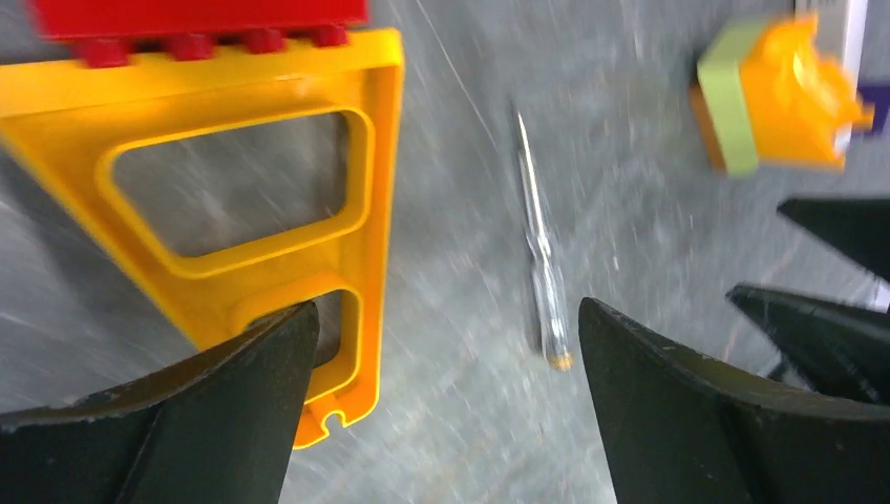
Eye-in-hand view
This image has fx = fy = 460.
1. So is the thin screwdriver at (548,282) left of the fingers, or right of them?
right
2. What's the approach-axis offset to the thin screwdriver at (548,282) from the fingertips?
0.048 meters
